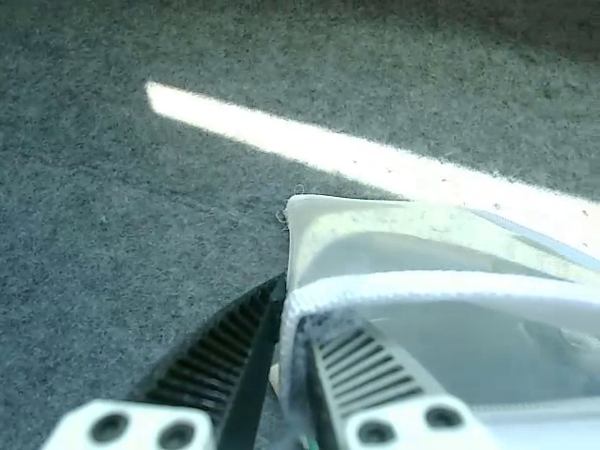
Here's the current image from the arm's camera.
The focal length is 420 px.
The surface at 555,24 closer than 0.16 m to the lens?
no
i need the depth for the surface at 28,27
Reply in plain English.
Somewhere near 0.318 m.
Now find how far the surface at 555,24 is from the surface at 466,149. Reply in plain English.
They're about 0.135 m apart.
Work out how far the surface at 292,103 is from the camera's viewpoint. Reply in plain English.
Somewhere near 0.312 m.
